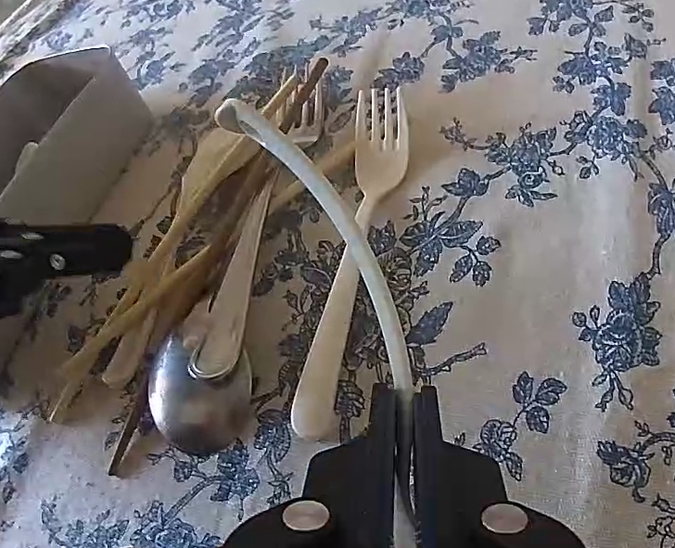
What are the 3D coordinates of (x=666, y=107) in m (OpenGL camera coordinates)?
(0.147, 0.076, -0.219)

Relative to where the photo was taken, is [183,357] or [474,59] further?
[474,59]

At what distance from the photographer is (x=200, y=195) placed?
252 millimetres

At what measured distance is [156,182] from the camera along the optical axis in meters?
0.295

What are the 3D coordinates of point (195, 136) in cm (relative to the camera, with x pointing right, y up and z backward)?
(-8.1, 7.6, -30.7)

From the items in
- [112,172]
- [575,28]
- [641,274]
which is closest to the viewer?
[641,274]

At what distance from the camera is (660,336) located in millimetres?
165

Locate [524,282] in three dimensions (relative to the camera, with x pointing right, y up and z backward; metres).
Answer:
(0.065, -0.003, -0.194)

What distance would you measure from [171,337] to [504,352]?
12.3cm

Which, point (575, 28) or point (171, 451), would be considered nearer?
point (171, 451)

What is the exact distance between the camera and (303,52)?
1.066 ft

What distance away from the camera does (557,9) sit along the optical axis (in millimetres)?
282

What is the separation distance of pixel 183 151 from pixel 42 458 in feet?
0.576

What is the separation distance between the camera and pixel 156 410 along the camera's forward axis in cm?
19.9

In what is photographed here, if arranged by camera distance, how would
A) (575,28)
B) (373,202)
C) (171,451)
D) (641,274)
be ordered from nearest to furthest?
(641,274)
(171,451)
(373,202)
(575,28)

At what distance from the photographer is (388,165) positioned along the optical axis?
24.5cm

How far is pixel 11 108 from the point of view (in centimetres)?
34.4

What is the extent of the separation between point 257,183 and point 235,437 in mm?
116

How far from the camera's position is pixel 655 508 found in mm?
137

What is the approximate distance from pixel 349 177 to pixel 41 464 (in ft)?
0.611

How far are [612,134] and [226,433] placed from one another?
195 mm

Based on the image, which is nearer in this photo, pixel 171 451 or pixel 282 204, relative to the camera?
pixel 171 451

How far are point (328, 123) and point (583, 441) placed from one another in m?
0.191
